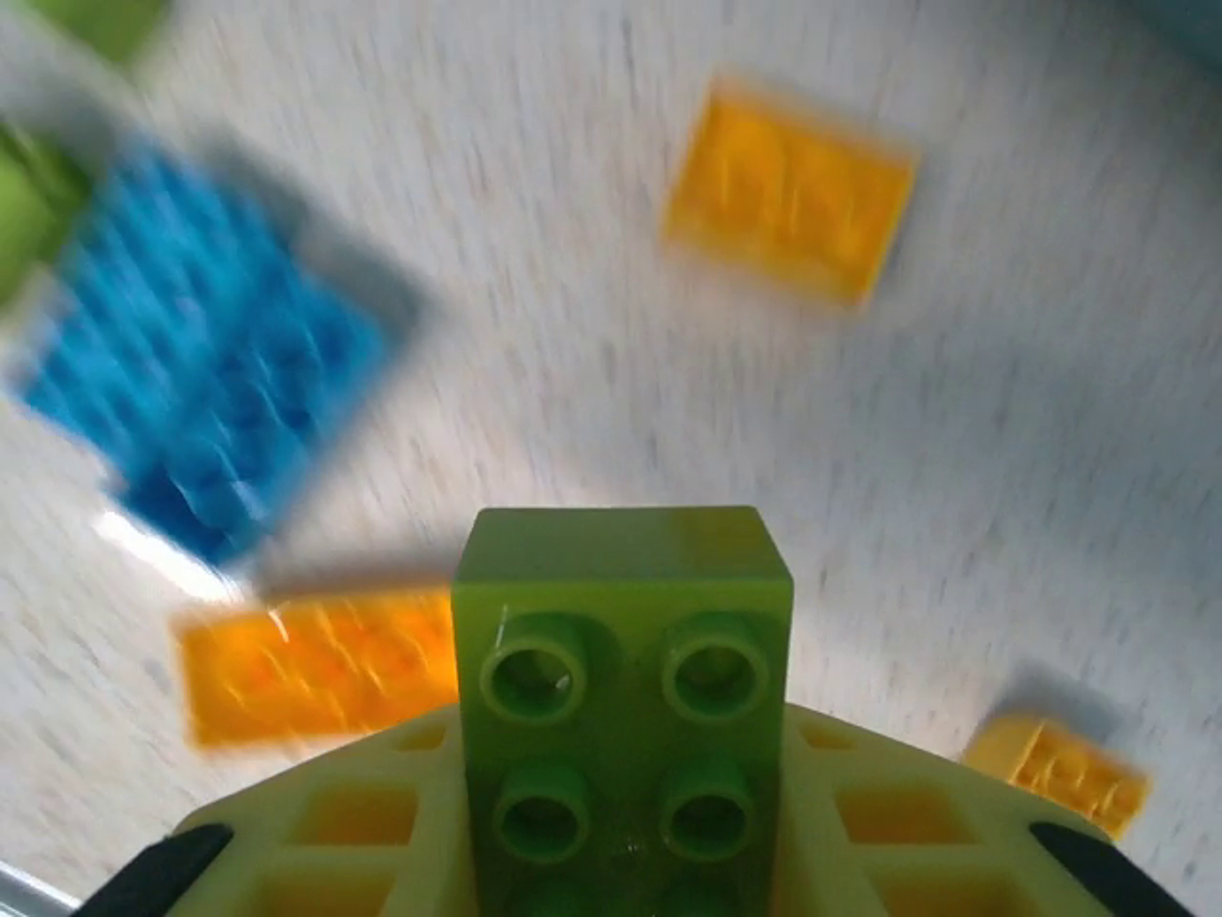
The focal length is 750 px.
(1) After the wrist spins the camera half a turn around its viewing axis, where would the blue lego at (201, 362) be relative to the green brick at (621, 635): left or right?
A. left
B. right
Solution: B. right
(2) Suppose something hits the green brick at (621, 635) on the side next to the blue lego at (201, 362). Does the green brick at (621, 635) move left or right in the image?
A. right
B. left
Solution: A. right
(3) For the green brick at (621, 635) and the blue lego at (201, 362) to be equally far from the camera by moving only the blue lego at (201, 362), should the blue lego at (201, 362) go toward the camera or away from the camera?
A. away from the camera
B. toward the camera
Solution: B. toward the camera
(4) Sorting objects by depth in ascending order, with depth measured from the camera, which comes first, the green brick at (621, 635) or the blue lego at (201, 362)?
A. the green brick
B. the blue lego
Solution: A. the green brick
